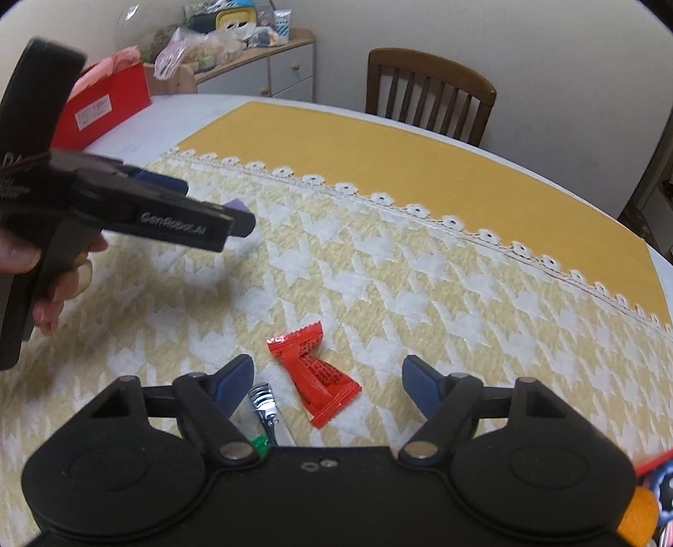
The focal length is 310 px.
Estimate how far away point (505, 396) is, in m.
0.08
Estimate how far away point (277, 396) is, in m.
0.17
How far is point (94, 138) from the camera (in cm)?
40.3
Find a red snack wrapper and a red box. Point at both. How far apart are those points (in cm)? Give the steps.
Red snack wrapper: pixel (326, 390), depth: about 16.2 cm
Red box: pixel (113, 99), depth: about 39.8 cm
Difference in the image plane: about 57.1 cm
Depth difference = 39.8 - 16.2 = 23.6 cm
Total distance = sqrt(difference in the image plane^2 + depth difference^2) = sqrt(57.1^2 + 23.6^2) = 61.8 cm
